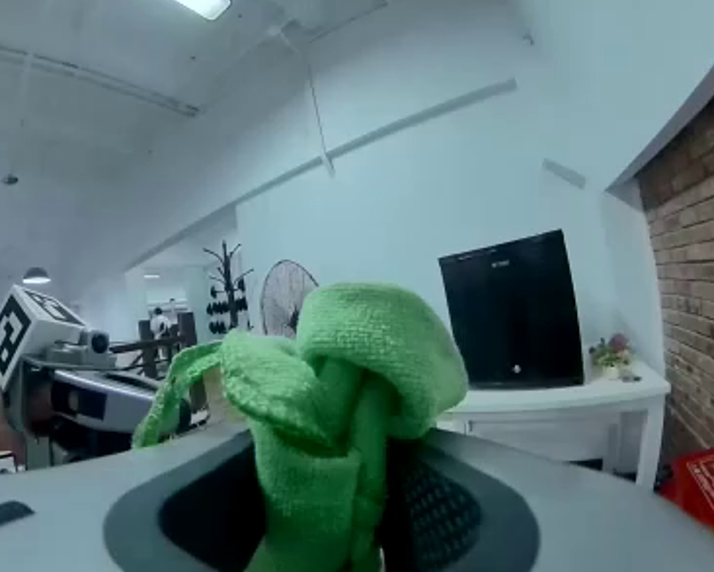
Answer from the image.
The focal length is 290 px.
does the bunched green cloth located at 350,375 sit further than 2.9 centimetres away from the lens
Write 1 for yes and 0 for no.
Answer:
1
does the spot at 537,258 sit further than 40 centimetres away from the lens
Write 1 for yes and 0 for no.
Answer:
1
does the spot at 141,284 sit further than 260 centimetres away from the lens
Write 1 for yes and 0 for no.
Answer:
1
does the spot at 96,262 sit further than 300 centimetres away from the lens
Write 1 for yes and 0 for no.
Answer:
1
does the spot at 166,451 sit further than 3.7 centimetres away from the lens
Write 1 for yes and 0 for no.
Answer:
1
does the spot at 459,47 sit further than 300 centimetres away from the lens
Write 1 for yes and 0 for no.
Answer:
0
